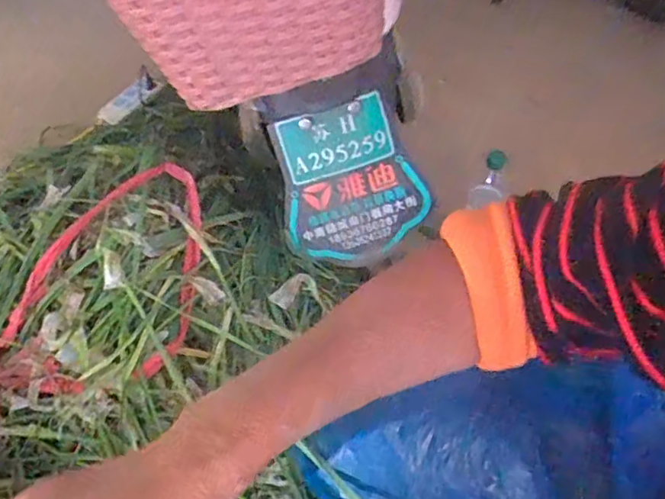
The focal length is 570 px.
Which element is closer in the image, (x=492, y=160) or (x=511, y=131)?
(x=492, y=160)

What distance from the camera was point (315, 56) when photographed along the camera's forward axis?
55.2 cm

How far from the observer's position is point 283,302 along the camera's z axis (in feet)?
2.728

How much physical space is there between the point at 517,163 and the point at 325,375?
2.479 ft

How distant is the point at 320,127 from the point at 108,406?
444 millimetres

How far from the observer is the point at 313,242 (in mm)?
848

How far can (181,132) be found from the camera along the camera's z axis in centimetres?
112.1

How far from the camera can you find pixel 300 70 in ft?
1.859

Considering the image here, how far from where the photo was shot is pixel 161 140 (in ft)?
3.763

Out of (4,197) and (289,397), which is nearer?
(289,397)

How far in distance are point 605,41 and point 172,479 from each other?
33.91 inches

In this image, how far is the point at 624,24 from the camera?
0.829m

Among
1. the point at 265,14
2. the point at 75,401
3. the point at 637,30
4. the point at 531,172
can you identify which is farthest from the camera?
the point at 531,172

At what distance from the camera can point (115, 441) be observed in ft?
2.284

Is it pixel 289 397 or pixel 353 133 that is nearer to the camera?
pixel 289 397

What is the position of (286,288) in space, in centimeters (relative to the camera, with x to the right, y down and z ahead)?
(-6.8, 5.7, 84.3)

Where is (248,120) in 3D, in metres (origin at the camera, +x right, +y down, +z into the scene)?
(-0.132, -0.201, 0.895)

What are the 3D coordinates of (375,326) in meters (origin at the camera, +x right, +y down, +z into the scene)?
(0.022, 0.040, 0.298)

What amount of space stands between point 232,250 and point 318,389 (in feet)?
1.896

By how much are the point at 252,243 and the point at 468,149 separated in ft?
1.587

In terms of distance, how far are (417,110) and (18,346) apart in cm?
66.8

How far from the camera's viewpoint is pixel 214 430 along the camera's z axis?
0.828 feet

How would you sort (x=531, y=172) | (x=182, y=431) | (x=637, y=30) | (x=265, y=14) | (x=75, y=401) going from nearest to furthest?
(x=182, y=431), (x=265, y=14), (x=75, y=401), (x=637, y=30), (x=531, y=172)
